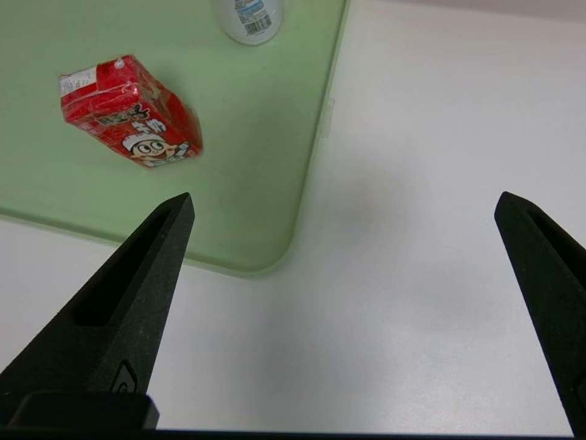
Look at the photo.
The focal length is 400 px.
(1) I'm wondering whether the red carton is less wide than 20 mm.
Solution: no
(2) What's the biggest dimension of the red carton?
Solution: It's about 87 mm long.
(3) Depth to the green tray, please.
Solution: Looks like 319 mm.
